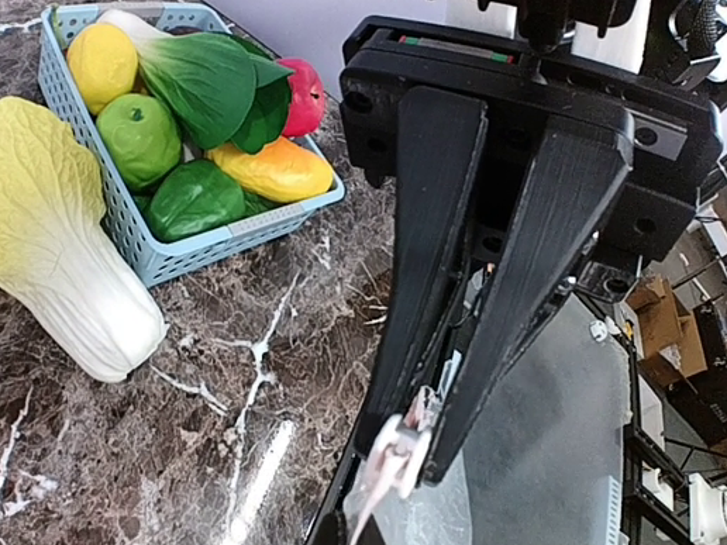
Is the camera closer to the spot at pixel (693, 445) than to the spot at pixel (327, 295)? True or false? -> False
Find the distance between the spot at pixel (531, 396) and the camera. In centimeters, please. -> 61.9 cm
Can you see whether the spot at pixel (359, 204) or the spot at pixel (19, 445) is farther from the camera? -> The spot at pixel (359, 204)
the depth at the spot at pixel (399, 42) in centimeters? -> 11.5 cm
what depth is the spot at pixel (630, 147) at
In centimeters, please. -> 9.0 cm
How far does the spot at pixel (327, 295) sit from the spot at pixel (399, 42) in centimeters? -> 38.9 cm
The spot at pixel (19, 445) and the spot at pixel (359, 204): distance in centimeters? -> 45.9 cm
